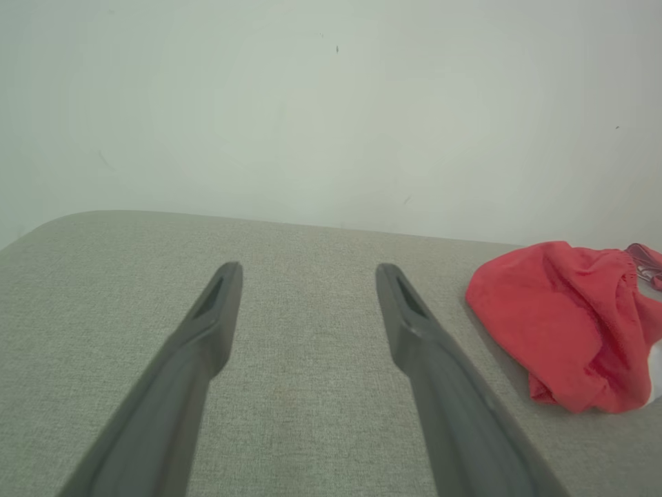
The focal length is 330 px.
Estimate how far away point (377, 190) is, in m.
0.652
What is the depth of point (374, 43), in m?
0.540
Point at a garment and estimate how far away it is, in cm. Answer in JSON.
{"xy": [610, 347], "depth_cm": 23.8}
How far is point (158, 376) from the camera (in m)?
0.070
